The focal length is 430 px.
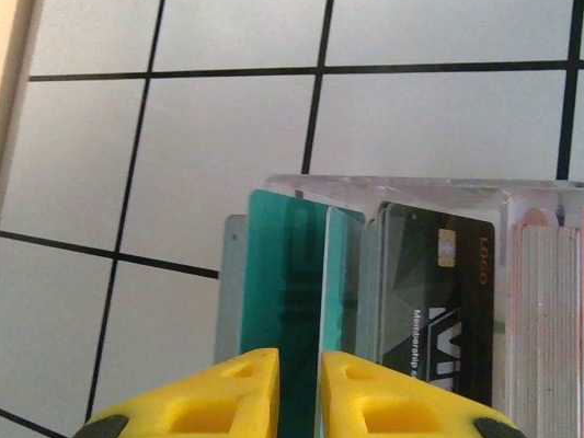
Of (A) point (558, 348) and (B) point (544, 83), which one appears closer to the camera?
(A) point (558, 348)

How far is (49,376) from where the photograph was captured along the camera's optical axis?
0.237m

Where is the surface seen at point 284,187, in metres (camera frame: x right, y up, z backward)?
(-0.003, 0.013, -0.187)

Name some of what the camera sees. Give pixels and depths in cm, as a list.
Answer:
- black card (437, 279): 11.6 cm

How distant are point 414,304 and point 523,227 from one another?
34 mm

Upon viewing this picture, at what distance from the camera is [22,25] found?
290 millimetres

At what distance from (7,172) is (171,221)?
134 mm

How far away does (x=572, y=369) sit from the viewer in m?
0.101

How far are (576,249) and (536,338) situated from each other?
0.024 meters

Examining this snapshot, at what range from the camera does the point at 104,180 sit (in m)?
0.239

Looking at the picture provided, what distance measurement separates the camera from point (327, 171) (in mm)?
191

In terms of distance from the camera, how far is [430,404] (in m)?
0.069

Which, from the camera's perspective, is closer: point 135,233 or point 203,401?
point 203,401

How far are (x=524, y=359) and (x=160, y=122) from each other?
0.197 m

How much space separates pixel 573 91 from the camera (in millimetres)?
158

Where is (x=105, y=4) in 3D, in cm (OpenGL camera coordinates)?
(-11.1, 12.8, -25.5)

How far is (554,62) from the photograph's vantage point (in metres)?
0.161

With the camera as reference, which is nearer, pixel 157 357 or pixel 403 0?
pixel 403 0
